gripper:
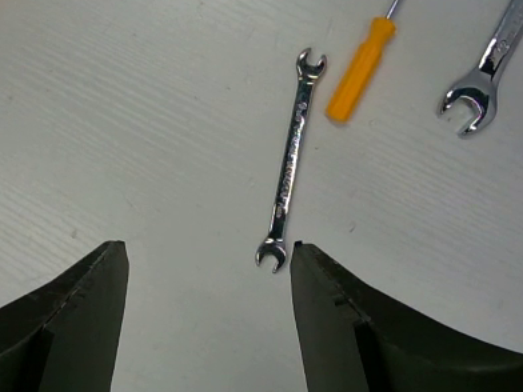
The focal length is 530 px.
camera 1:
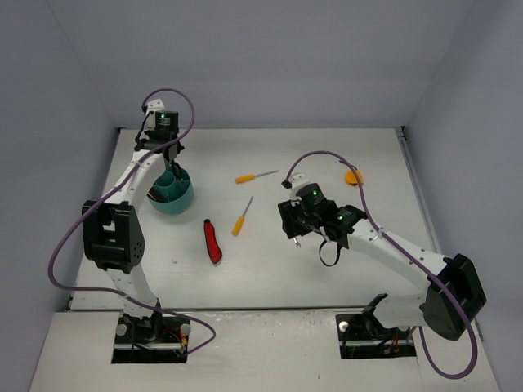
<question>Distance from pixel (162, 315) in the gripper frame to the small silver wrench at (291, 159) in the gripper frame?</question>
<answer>Approximately 102 millimeters</answer>
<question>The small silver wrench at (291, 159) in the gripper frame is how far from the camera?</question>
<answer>Approximately 255 millimeters</answer>
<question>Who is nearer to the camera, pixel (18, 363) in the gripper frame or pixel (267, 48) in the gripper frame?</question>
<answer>Pixel (18, 363) in the gripper frame</answer>
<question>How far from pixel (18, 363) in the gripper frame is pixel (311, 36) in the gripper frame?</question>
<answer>Approximately 213 millimeters</answer>
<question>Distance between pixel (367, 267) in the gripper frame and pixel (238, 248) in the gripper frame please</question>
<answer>Approximately 63 millimeters</answer>
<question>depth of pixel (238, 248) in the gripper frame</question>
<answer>Approximately 261 millimeters</answer>
